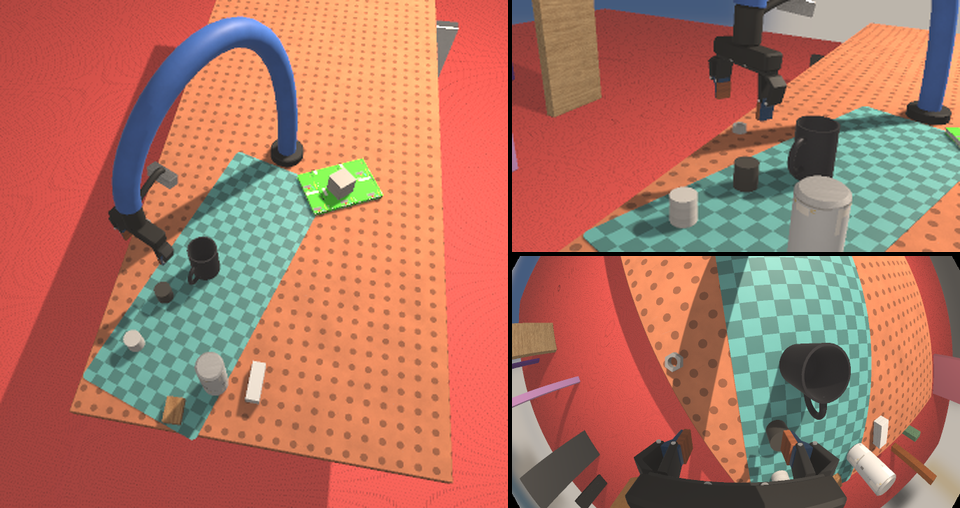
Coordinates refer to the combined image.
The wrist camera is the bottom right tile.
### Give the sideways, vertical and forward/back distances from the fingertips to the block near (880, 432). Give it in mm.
right 329mm, then down 67mm, then forward 72mm

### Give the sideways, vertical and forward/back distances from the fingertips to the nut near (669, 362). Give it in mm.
left 105mm, then up 76mm, then forward 85mm

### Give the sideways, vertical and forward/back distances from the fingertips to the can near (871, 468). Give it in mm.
right 260mm, then down 110mm, then forward 14mm

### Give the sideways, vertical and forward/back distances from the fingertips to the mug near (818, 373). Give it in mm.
right 125mm, then up 62mm, then forward 76mm

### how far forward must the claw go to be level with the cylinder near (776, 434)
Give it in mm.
~55mm

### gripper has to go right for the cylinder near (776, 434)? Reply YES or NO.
YES

